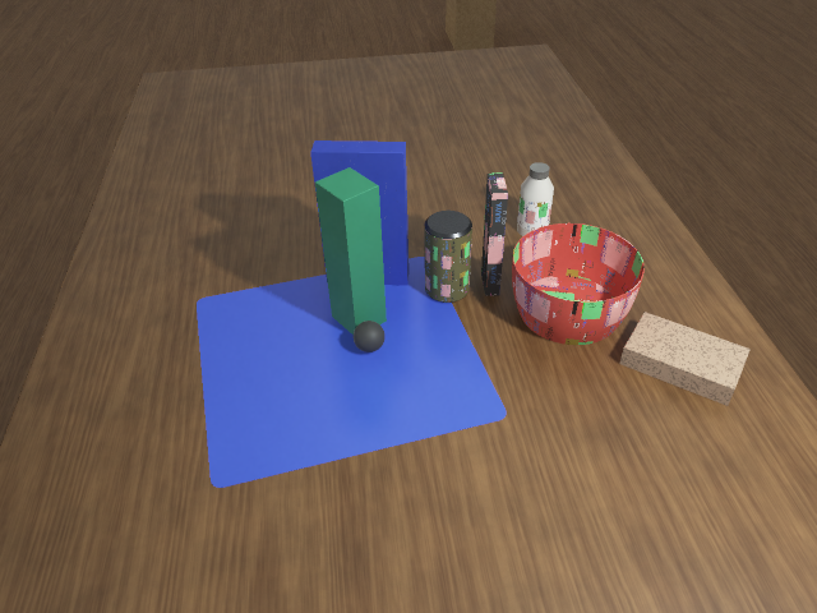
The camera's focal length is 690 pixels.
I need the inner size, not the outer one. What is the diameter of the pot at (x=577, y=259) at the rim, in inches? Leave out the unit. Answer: 6.7
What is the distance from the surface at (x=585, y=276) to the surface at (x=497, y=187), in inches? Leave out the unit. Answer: 8.7
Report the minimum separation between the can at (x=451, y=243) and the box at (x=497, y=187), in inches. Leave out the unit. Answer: 0.9
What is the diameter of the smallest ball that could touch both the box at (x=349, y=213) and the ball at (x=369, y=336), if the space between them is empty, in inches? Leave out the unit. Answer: 0.2
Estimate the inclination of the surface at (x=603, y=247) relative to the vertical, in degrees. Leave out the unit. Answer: 5
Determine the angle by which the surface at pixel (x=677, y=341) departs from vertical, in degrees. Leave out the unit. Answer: 90
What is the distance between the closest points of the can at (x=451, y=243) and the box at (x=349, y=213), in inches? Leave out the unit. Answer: 3.1
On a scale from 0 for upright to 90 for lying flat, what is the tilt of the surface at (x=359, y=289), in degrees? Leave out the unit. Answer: 0
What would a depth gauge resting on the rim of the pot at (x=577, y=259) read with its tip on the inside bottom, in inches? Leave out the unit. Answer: 3.4
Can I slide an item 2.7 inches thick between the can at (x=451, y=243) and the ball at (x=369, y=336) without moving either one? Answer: Yes
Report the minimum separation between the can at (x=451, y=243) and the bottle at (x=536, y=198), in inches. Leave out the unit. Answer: 6.0
